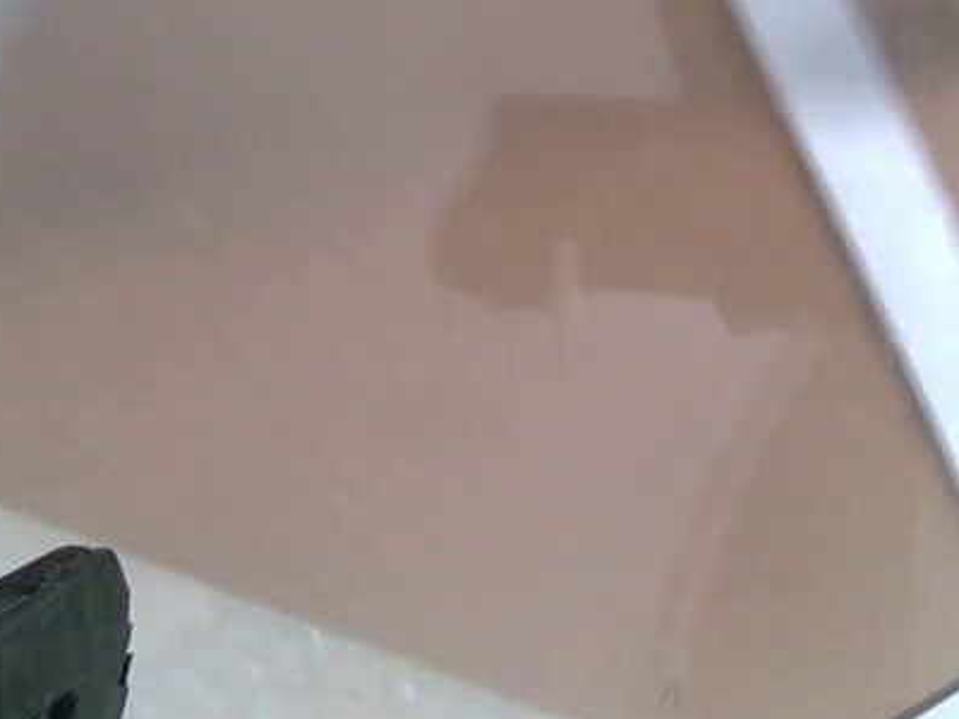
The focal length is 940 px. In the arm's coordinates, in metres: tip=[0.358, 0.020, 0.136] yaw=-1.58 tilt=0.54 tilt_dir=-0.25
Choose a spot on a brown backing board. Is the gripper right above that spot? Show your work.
Brown backing board: pixel (372, 243)
Where the gripper would land: (485, 463)
Offset right in the picture ≈ -0.024 m
Offset up in the picture ≈ 0.048 m
Picture right, in the arm's axes = (cos(yaw), sin(yaw)) = (cos(-1.58), sin(-1.58)) = (-0.009, -1.000)
Picture up, in the arm's axes = (-sin(yaw), cos(yaw)) = (1.000, -0.009)
Move = offset right * picture right + offset up * picture up = -0.024 * (-0.009, -1.000) + 0.048 * (1.000, -0.009) = (0.048, 0.024) m
Target = tip + move = (0.358, 0.020) + (0.048, 0.024) = (0.406, 0.044) m
Distance to move = sqrt(0.048^2 + 0.024^2) = 0.054 m
Lined up (within 0.02 m)? 0.054 >= 0.02, so no
